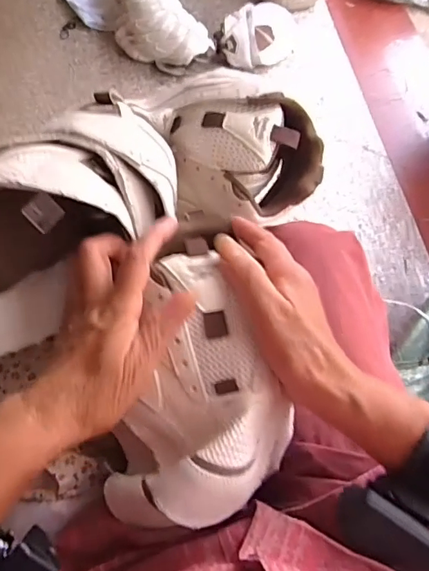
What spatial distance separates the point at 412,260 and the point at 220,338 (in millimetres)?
775

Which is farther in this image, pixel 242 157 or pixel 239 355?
pixel 242 157

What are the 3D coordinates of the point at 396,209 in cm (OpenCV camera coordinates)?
(38.1, -16.4, 105.5)

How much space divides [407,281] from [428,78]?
62.2 centimetres

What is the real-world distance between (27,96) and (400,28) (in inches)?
41.39

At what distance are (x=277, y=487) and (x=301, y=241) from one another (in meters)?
0.215

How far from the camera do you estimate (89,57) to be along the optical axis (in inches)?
48.23

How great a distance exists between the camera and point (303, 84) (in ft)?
4.009

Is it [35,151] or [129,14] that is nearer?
[35,151]

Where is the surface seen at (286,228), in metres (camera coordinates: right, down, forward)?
(0.071, -0.058, 0.488)

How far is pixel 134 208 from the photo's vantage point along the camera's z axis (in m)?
0.360

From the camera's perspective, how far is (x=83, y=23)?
4.201 ft

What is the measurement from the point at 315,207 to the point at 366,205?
0.111 metres

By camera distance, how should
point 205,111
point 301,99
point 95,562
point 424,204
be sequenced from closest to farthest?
1. point 95,562
2. point 205,111
3. point 424,204
4. point 301,99

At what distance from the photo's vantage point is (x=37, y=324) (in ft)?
1.281

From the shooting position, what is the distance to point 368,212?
3.454ft

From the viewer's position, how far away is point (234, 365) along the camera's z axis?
0.333m

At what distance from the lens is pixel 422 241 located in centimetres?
103.1

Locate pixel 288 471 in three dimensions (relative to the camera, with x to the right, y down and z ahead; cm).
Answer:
(5.6, 14.4, 40.4)

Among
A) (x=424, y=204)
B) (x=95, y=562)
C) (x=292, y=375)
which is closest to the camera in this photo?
(x=292, y=375)

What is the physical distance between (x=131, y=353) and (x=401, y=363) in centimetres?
63.8

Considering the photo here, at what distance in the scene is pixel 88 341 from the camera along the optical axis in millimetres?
315

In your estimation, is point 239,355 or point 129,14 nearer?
point 239,355
